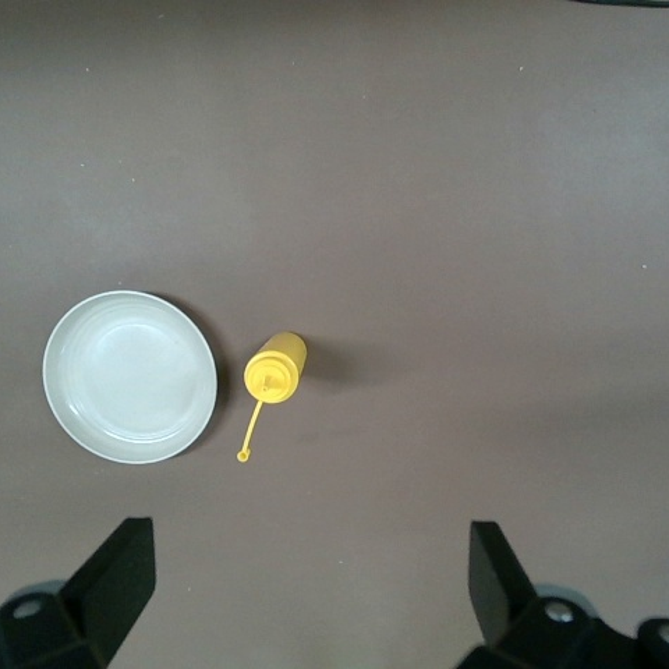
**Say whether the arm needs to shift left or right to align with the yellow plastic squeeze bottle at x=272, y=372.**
left

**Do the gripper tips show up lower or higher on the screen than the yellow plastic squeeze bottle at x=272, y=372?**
lower

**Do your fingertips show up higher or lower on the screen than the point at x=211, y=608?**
higher

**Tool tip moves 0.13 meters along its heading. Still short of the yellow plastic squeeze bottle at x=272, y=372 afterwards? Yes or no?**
yes

